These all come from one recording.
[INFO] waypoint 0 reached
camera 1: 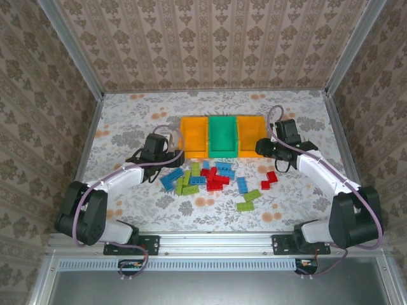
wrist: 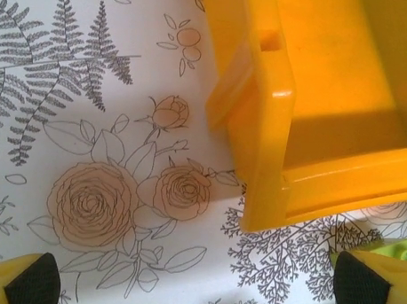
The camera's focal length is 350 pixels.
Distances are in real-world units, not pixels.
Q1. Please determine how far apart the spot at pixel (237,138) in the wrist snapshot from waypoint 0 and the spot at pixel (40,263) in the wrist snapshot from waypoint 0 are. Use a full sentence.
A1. A string stretched from the spot at pixel (237,138) in the wrist snapshot from waypoint 0 to the spot at pixel (40,263) in the wrist snapshot from waypoint 0 would measure 9.9 centimeters.

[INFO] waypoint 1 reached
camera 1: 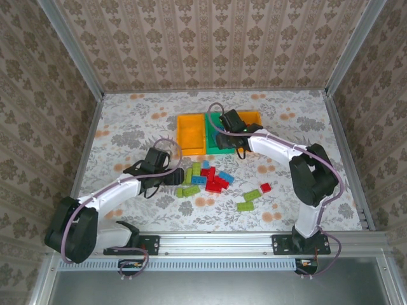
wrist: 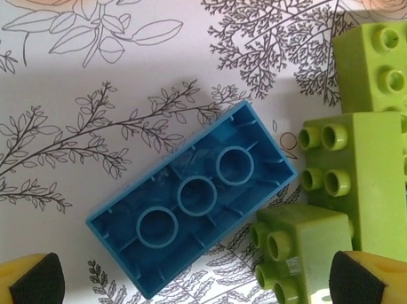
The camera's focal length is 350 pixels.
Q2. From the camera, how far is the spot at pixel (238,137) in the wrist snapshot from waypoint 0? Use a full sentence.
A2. The camera sees the spot at pixel (238,137) in the wrist snapshot from waypoint 0 at a depth of 15.6 centimeters.

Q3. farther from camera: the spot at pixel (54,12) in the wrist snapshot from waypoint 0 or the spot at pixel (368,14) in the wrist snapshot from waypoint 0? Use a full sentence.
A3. Between the spot at pixel (368,14) in the wrist snapshot from waypoint 0 and the spot at pixel (54,12) in the wrist snapshot from waypoint 0, the one that lies farther from the camera is the spot at pixel (368,14) in the wrist snapshot from waypoint 0.

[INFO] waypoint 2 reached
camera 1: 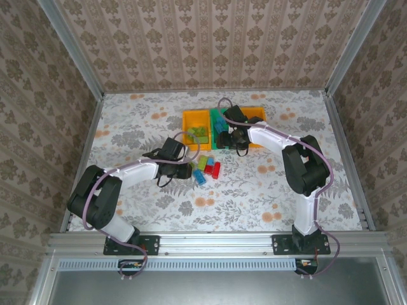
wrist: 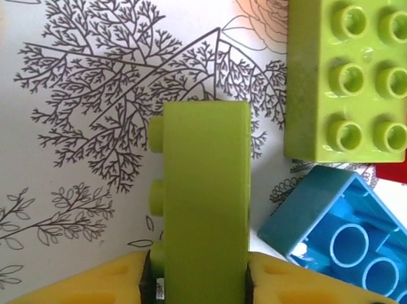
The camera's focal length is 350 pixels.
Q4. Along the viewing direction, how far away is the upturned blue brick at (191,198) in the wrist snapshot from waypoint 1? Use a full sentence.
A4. In camera coordinates, the upturned blue brick at (191,198) in the wrist snapshot from waypoint 1 has a depth of 12.0 centimeters.

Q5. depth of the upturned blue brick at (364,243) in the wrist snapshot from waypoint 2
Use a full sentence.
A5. The distance between the lens and the upturned blue brick at (364,243) in the wrist snapshot from waypoint 2 is 10.4 centimeters.

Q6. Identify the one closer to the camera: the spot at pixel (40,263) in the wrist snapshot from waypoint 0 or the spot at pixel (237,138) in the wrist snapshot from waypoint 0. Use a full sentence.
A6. Out of the spot at pixel (40,263) in the wrist snapshot from waypoint 0 and the spot at pixel (237,138) in the wrist snapshot from waypoint 0, closest to the camera is the spot at pixel (40,263) in the wrist snapshot from waypoint 0.

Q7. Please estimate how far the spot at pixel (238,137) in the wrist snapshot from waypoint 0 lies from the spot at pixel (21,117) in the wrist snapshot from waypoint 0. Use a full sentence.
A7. The 3D distance between the spot at pixel (238,137) in the wrist snapshot from waypoint 0 and the spot at pixel (21,117) in the wrist snapshot from waypoint 0 comes to 10.2 centimeters.

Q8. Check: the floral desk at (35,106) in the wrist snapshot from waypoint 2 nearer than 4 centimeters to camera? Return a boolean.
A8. false

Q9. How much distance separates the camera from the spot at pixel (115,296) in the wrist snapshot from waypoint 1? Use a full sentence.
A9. The distance between the lens and the spot at pixel (115,296) in the wrist snapshot from waypoint 1 is 12.6 centimeters.

